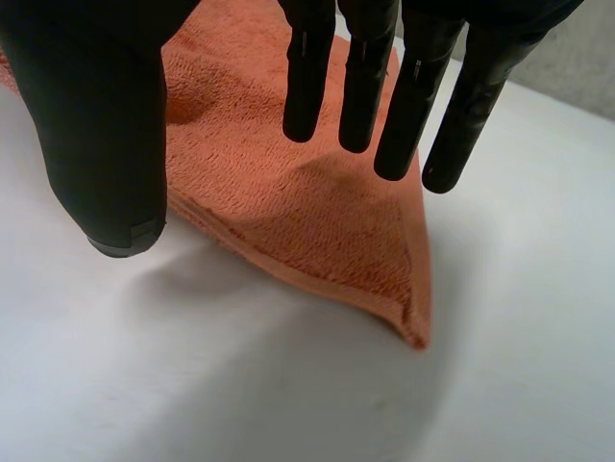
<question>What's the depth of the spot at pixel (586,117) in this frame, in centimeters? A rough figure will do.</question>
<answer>Its depth is about 46 cm.</answer>
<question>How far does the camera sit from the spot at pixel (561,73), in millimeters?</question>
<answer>The spot at pixel (561,73) sits about 494 mm away.</answer>
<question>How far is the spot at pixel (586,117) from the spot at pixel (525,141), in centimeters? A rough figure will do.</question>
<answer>Just about 21 cm.</answer>
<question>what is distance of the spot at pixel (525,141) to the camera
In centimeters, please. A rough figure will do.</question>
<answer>32 cm or so.</answer>
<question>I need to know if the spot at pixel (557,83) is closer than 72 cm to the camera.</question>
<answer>yes</answer>
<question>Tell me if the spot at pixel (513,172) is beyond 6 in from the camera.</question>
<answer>yes</answer>
